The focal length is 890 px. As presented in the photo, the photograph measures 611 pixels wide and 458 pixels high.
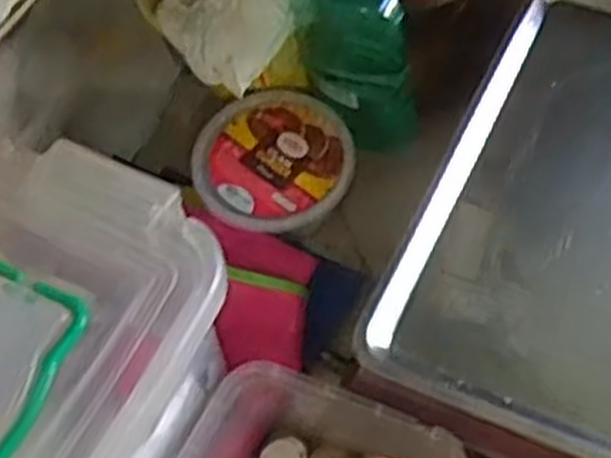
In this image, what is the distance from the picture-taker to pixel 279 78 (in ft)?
2.270

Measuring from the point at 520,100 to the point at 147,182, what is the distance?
0.818ft

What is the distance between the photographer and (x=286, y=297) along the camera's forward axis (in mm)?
605

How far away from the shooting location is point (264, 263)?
62.1cm

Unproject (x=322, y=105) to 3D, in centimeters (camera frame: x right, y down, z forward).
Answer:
(1.4, -9.5, 68.4)

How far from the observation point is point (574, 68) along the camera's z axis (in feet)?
1.913

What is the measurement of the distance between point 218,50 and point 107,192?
0.494 ft

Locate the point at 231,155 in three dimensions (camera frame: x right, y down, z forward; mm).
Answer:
(-53, -56, 673)

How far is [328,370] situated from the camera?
24.65 inches

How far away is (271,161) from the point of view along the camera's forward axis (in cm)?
66.7

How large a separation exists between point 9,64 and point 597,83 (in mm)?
402

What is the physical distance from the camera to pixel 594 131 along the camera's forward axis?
0.574 metres

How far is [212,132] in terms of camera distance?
686 mm

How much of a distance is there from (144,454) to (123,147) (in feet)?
1.190

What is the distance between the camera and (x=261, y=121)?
0.684 meters

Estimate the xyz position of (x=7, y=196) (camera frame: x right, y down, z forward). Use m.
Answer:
(-0.163, -0.020, 0.525)
